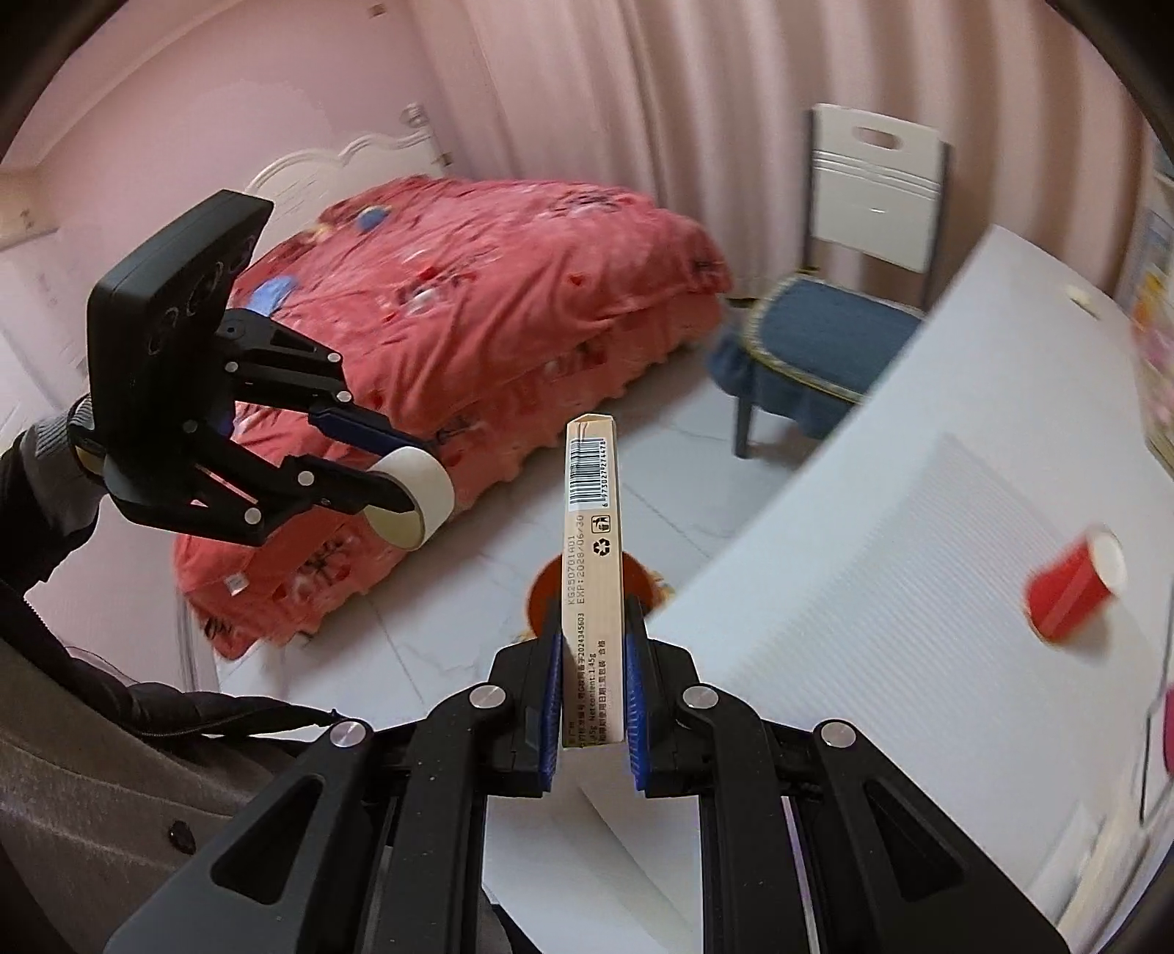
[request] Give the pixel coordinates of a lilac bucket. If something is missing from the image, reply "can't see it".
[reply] can't see it
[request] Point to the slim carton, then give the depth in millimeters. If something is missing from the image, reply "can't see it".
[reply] (593,558), 116 mm
